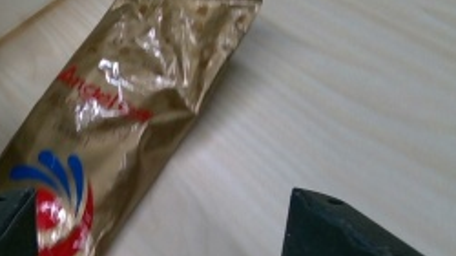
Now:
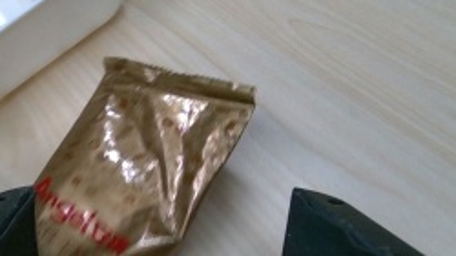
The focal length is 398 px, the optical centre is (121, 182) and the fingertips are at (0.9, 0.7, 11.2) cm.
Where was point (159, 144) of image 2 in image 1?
[176, 38]
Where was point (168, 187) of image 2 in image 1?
[184, 72]
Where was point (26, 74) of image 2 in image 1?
[44, 1]
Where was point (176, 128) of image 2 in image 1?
[191, 25]
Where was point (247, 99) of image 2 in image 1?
out of view
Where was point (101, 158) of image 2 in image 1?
[123, 51]
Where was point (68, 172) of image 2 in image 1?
[93, 63]
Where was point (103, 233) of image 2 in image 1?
[127, 108]
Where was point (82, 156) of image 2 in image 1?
[106, 50]
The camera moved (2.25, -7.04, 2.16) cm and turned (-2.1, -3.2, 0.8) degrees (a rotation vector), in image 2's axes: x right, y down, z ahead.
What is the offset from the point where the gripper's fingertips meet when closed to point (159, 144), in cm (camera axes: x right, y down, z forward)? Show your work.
Same point in image 1: (176, 38)
Lens distortion: small
With the camera's turn undone = (176, 38) rotated by (2.1, 3.2, -0.8) degrees = (198, 19)
Disparity in y = 19 - 144 = -125 px
Pixels from centre = 19 - 182 = -163 px
Depth = (focal length * move down - pixels from centre * move ahead) / disparity = (398 * (-7.04) - (-163) * 2.16) / (-125) = (-2801.92 - (-352.08)) / (-125) = -2449.84 / (-125) = 19.6 cm
Right of the camera = (x - centre x) * depth / focal length = (159 - 121) * 19.6 / 398 = 1.9 cm
Down from the camera = (y - centre y) * depth / focal length = (144 - 182) * 19.6 / 398 = -1.9 cm
From the fingertips = (right, down, depth) - fingertips = (1.9, -1.9, 19.6) - (0.9, 0.7, 11.2) = (1.0, -2.6, 8.4) cm
Between the fingers? no
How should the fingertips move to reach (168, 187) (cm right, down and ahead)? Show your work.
Same point in image 1: (184, 72)
Lens distortion: small
With the camera's turn undone = (184, 72) rotated by (2.1, 3.2, -0.8) degrees = (206, 54)
Disparity in y = 54 - 187 = -133 px
Pixels from centre = 54 - 182 = -128 px
Depth = (focal length * move down - pixels from centre * move ahead) / disparity = (398 * (-7.04) - (-128) * 2.16) / (-133) = (-2801.92 - (-276.48)) / (-133) = -2525.44 / (-133) = 19.0 cm
Right of the camera = (x - centre x) * depth / focal length = (168 - 121) * 19.0 / 398 = 2.2 cm
Down from the camera = (y - centre y) * depth / focal length = (187 - 182) * 19.0 / 398 = 0.2 cm
From the fingertips = (right, down, depth) - fingertips = (2.2, 0.2, 19.0) - (0.9, 0.7, 11.2) = (1.3, -0.5, 7.8) cm
Between the fingers? no
